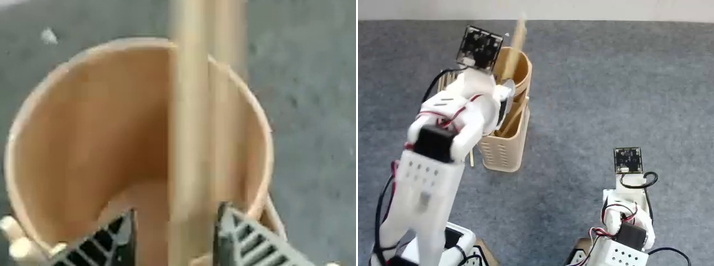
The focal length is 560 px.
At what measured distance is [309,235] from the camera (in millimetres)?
344

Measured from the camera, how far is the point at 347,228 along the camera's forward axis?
350 mm

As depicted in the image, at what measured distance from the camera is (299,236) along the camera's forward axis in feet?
1.126

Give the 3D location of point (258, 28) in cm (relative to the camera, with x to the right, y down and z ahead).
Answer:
(6.1, -8.0, 43.2)

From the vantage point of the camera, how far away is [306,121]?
38.8cm

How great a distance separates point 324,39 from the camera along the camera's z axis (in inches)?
16.93

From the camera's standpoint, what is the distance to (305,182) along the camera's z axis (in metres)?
0.364

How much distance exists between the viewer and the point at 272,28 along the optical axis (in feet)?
1.421

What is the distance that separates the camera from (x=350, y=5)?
44.9cm

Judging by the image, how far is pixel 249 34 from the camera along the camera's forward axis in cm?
42.9

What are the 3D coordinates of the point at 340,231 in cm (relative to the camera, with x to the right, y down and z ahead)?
(9.8, 6.0, 34.8)
